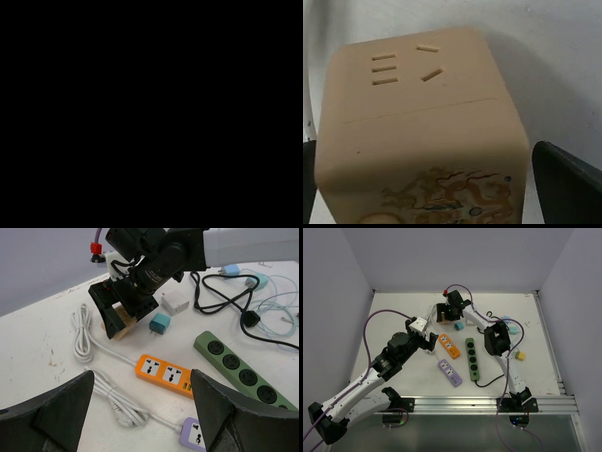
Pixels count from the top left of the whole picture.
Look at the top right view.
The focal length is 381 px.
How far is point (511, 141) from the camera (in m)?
0.10
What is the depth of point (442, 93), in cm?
11.5
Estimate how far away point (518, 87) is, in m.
0.15
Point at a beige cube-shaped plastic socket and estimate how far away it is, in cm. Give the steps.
Pixel: (416, 114)
Edges: (315, 175), (520, 120)
Apparent size = √((520 - 315)² + (175 - 120)²) = 212 px
Real size ≈ 5.7 cm
Distance from the camera = focal length × real size / apparent size = 381 × 5.7 / 212 = 10.2 cm
